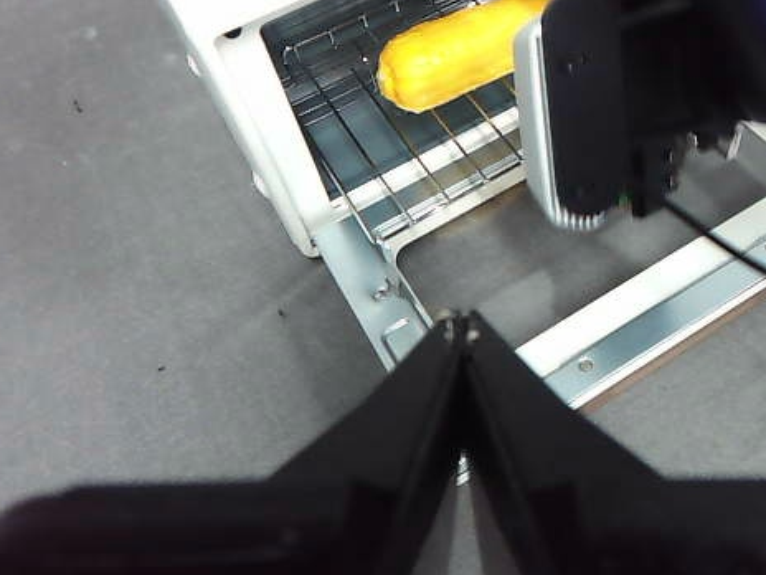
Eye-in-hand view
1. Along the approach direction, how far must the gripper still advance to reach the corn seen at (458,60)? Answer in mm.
274
